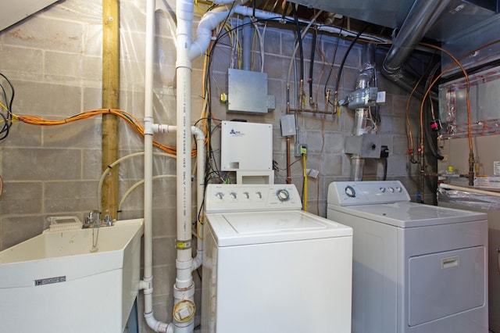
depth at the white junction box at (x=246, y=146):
1.4 m
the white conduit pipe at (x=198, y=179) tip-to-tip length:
0.7 m
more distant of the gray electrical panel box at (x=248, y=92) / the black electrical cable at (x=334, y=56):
the black electrical cable
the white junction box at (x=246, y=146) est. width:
0.3 m
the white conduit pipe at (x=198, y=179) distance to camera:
1.3 m
